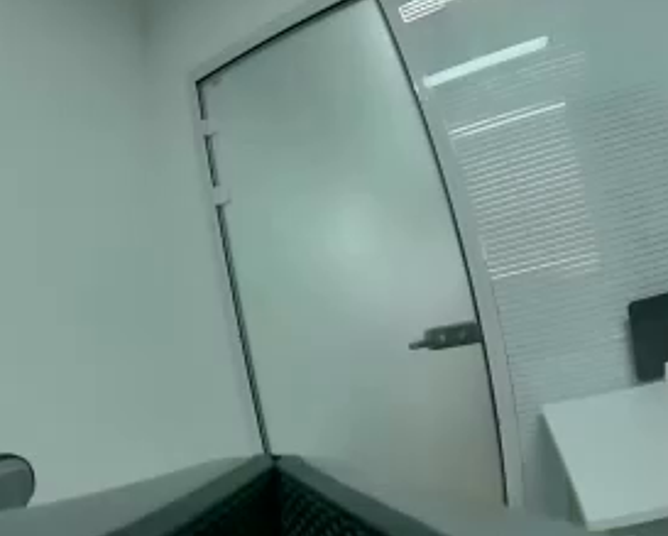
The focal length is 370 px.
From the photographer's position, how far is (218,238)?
1.444m

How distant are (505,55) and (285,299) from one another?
1132mm

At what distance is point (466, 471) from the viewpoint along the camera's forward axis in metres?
1.085

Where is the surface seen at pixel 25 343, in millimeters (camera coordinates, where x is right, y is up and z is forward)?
(-968, -240, 914)

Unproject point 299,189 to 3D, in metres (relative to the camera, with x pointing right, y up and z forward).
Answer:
(-0.123, 0.291, 1.350)

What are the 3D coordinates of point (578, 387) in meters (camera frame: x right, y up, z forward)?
(0.722, -0.339, 0.976)

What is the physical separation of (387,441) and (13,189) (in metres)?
1.560

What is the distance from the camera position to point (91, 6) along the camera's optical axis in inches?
54.53

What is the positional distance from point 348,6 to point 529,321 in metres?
1.309

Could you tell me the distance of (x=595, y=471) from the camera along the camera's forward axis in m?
0.598

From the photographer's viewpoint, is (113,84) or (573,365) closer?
(573,365)

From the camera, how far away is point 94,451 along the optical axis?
3.315 feet

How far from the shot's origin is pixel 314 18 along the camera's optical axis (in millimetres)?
1355

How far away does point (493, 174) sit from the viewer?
1.100 metres

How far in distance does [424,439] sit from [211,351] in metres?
0.878

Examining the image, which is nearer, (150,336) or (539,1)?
(539,1)

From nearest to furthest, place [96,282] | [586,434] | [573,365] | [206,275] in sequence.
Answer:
[586,434]
[573,365]
[96,282]
[206,275]

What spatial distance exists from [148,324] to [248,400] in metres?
0.509

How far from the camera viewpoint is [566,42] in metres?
1.016

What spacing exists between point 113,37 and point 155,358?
160.6 cm

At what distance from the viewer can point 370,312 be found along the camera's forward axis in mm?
1233

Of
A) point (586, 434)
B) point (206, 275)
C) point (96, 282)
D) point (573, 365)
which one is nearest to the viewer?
point (586, 434)
